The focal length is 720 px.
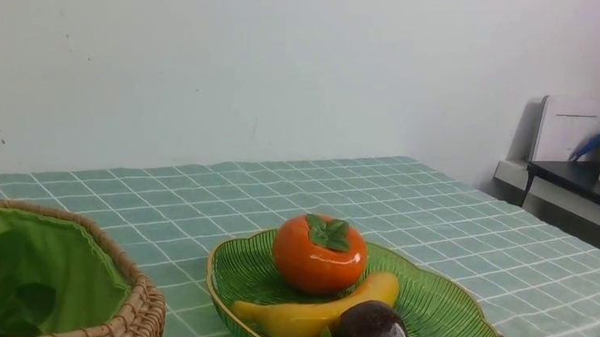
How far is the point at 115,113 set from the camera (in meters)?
0.877

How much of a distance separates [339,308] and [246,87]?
49.2cm

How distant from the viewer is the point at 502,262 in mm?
914

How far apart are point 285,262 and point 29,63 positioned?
1.217 feet

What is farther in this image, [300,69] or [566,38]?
[566,38]

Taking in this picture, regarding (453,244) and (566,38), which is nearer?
(453,244)

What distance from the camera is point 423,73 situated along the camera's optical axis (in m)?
1.211

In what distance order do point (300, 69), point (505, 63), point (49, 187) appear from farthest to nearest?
point (505, 63) > point (300, 69) > point (49, 187)

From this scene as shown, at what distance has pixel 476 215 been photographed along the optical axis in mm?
1073

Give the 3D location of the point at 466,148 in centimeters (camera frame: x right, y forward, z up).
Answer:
(30.8, 137.7, 3.5)

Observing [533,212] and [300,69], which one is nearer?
[300,69]

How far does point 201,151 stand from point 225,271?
1.191ft

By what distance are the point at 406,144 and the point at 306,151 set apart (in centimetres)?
22.5

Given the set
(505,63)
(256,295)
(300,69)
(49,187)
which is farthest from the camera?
(505,63)

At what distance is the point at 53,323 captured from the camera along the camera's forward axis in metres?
0.435

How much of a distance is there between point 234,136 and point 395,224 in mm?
254

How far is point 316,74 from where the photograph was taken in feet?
3.506

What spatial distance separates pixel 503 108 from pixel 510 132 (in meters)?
0.073

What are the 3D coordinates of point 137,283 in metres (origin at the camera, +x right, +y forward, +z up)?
(-0.089, 0.386, -0.063)

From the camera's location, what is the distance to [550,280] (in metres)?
0.887

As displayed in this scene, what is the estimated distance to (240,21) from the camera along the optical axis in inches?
37.29

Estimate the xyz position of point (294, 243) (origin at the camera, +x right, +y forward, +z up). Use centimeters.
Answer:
(-0.5, 65.5, -6.9)

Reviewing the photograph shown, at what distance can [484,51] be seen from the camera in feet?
4.190
